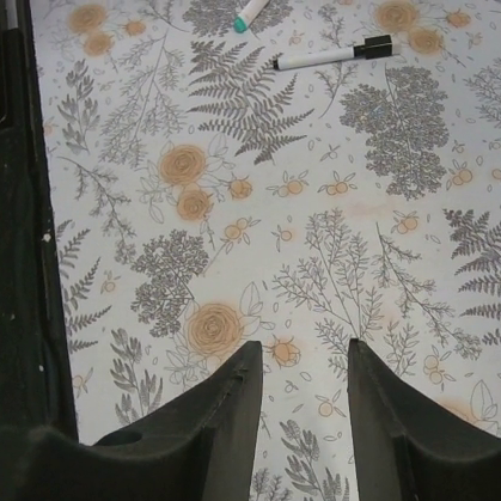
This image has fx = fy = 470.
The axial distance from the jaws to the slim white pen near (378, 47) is 0.339 m.
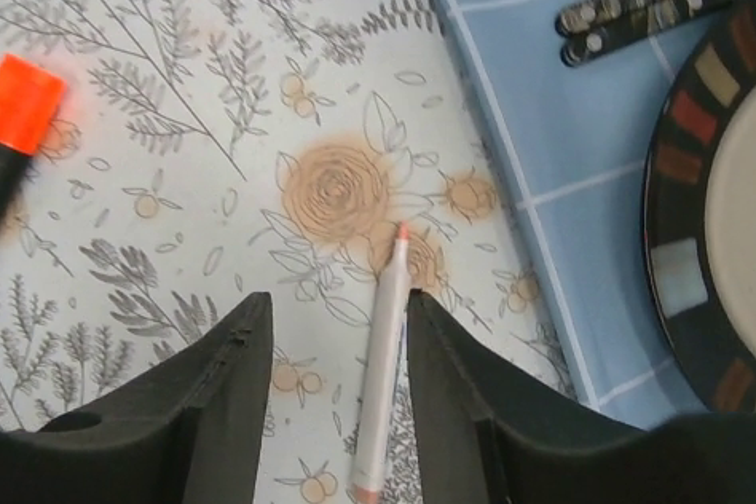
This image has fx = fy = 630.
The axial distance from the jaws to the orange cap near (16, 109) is 0.106 m.
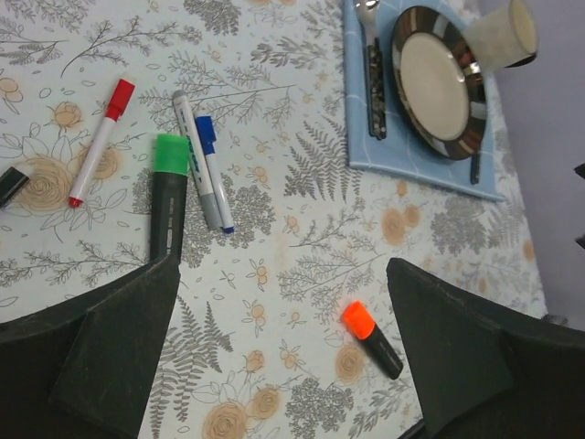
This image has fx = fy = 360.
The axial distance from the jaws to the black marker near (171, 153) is 0.143 m.
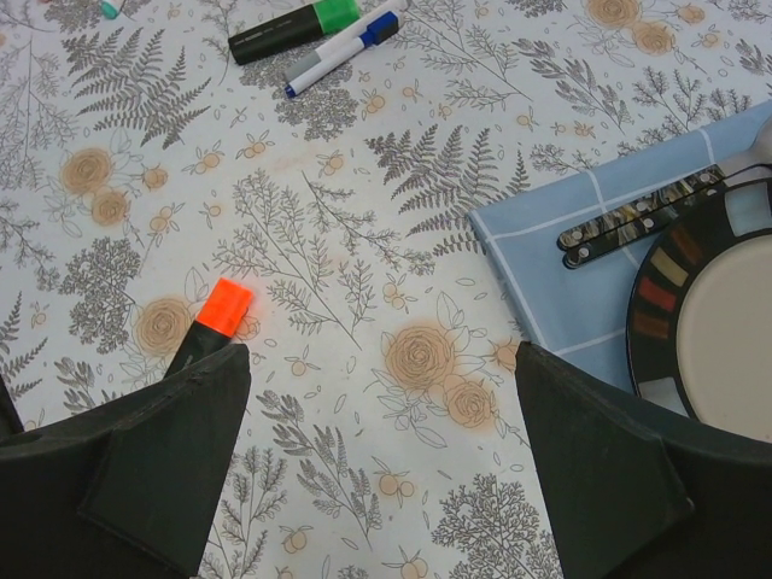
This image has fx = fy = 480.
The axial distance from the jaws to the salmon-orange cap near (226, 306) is 0.106 m.
